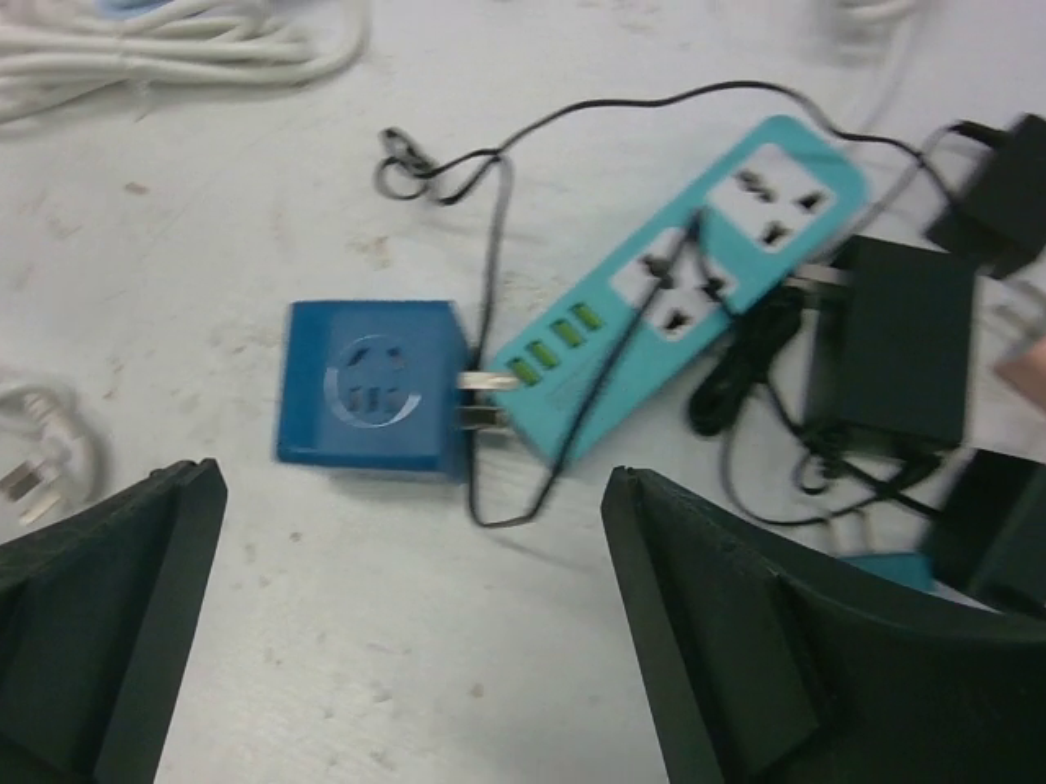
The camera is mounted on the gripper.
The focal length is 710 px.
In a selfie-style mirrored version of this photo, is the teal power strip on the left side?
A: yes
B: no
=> A: yes
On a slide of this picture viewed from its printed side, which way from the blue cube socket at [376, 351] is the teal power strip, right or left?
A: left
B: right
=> B: right
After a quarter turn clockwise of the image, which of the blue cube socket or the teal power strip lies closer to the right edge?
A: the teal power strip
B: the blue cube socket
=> A: the teal power strip
